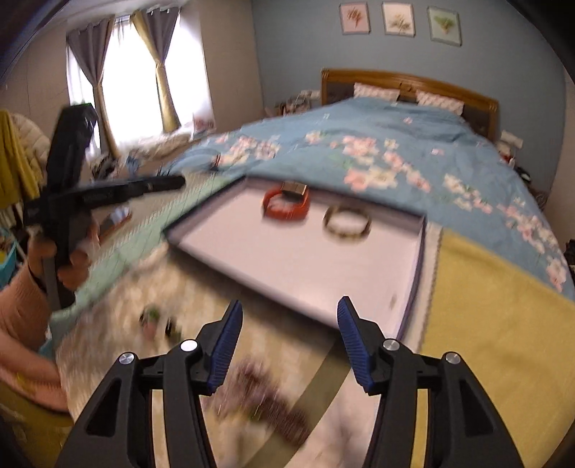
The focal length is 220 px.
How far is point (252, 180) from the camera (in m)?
0.369
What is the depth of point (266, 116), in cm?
262.3
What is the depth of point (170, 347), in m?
0.175
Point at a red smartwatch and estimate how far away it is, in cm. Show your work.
Position in the image: (294, 192)
Opposite edges: (262, 199), (310, 202)
Size in pixels = √((310 − 262)² + (202 − 199)²) = 48 px
True size ≈ 7.0 cm
Distance = focal length × true size ÷ size in pixels = 220 × 7.0 ÷ 48 = 32.1 cm
